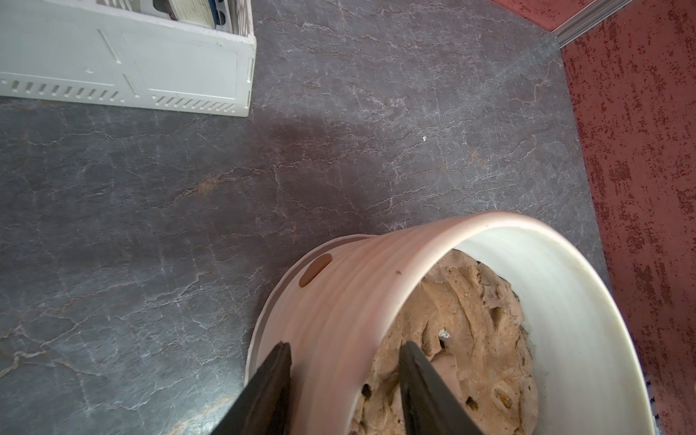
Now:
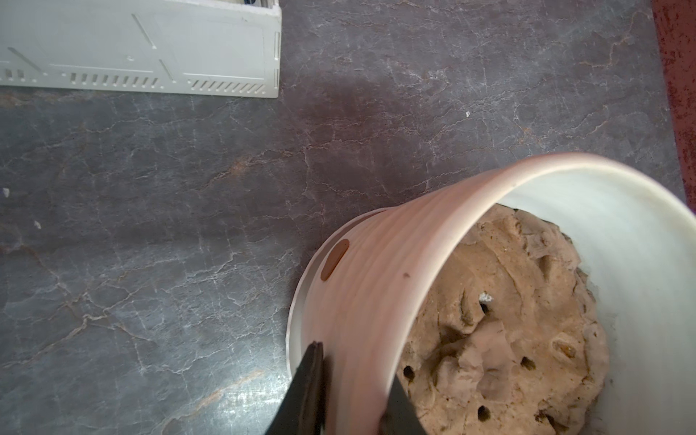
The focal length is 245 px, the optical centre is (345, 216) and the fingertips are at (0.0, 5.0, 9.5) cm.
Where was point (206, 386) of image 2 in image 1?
[166, 420]
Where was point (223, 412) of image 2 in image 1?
out of view
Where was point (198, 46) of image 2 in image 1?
[167, 64]
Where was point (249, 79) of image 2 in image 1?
[220, 98]
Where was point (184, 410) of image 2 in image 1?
out of view
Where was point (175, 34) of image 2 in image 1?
[144, 52]
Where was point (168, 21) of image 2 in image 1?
[138, 39]
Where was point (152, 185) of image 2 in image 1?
[107, 203]
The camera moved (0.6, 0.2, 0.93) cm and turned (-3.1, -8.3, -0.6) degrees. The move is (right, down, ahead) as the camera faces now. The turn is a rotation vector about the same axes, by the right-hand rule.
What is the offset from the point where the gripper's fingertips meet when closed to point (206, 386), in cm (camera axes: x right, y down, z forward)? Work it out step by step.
Same point in image 1: (166, 420)
Lens distortion: small
Corrected for the turn = (166, 420) rotated by (3.1, 8.3, 0.6) degrees = (219, 381)
Disparity in x = 219 - 206 = 13 px
Pixels from centre = 219 - 345 = -126 px
Depth = (focal length * move right - pixels from centre * move ahead) / disparity = (245 * 0.6 - (-126) * 0.93) / 13 = (147 - (-117.18)) / 13 = 264.18 / 13 = 20.3 cm
Right of the camera: about -11.6 cm
Down from the camera: about 13.3 cm
From the fingertips = (right, down, depth) - fingertips = (-11.6, 13.3, 20.3) - (0.0, 5.0, 9.5) = (-11.6, 8.3, 10.8) cm
Between the fingers? no
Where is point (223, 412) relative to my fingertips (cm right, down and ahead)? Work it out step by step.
Same point in image 1: out of view, so can't triangulate
Depth: about 19.8 cm
Right of the camera: about -9.9 cm
Down from the camera: about 14.9 cm
From the fingertips = (right, down, depth) - fingertips = (-9.9, 14.9, 19.8) - (0.0, 5.0, 9.5) = (-9.9, 9.9, 10.3) cm
Between the fingers? no
